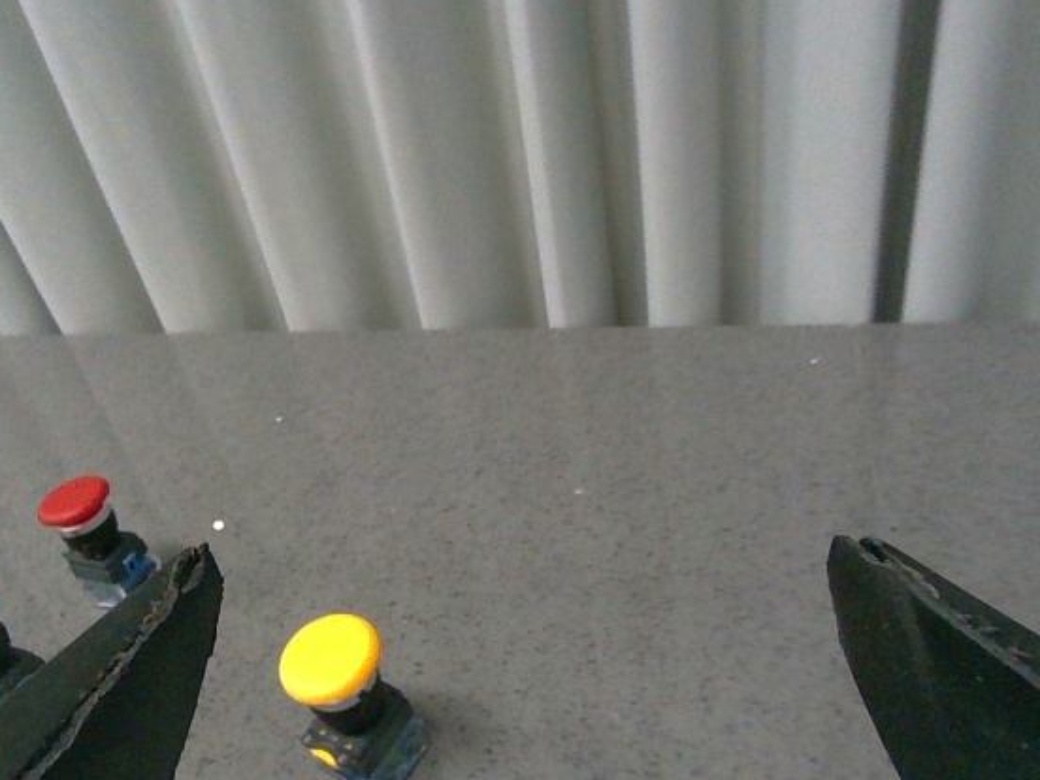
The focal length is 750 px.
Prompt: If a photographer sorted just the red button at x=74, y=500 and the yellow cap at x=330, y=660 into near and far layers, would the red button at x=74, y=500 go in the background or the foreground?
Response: the background

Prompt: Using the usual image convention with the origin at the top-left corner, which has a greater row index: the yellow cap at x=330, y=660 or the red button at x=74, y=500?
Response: the yellow cap

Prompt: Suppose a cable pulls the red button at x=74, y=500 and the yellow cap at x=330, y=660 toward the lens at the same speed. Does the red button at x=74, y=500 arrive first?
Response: no

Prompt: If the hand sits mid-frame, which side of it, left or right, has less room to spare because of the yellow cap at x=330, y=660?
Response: left

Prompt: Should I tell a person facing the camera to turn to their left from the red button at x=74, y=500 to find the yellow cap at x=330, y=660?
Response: yes

